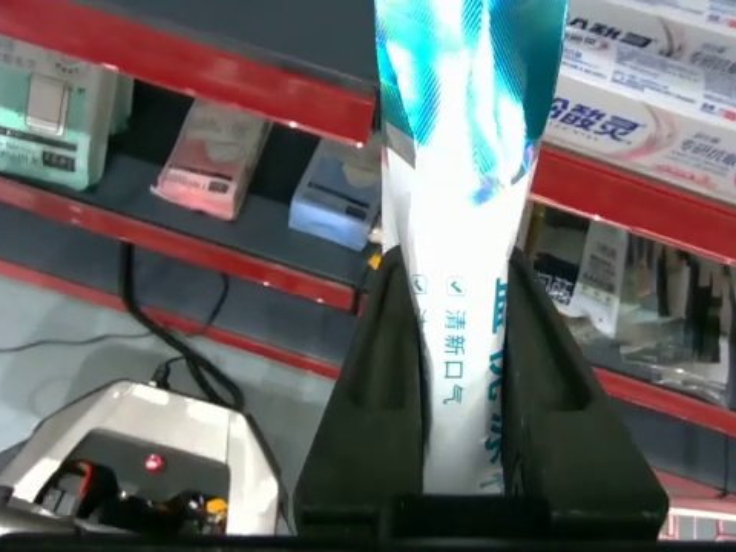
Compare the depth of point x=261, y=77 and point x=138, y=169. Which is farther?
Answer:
point x=138, y=169
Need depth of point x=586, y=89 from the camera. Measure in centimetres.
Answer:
approx. 27.5 centimeters
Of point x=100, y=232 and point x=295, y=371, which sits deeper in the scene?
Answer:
point x=295, y=371
